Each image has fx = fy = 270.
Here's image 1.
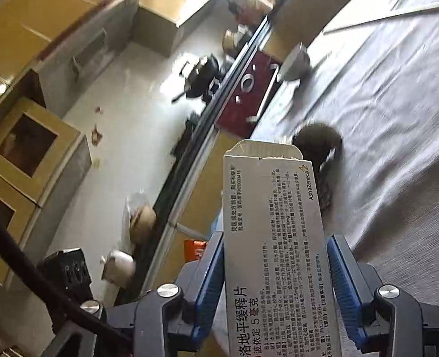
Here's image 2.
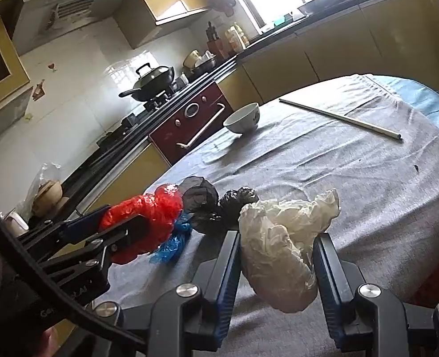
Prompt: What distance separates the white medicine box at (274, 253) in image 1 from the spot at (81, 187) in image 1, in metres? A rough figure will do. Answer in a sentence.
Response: The white medicine box at (274, 253) in image 1 and the spot at (81, 187) in image 1 sit about 1.5 m from each other.

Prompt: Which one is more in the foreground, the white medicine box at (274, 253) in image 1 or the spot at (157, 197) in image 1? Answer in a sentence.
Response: Of the white medicine box at (274, 253) in image 1 and the spot at (157, 197) in image 1, the lower depth value goes to the white medicine box at (274, 253) in image 1.

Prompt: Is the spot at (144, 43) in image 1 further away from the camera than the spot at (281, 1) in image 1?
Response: yes

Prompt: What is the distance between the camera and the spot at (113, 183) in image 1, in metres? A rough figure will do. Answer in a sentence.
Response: In camera coordinates, the spot at (113, 183) in image 1 has a depth of 1.4 m.

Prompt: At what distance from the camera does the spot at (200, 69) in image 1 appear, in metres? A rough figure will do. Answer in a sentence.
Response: The range from the camera to the spot at (200, 69) in image 1 is 1.5 m.

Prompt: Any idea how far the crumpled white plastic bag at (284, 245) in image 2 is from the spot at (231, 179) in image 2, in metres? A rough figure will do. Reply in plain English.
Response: Straight-line distance, the crumpled white plastic bag at (284, 245) in image 2 to the spot at (231, 179) in image 2: 0.5 m.

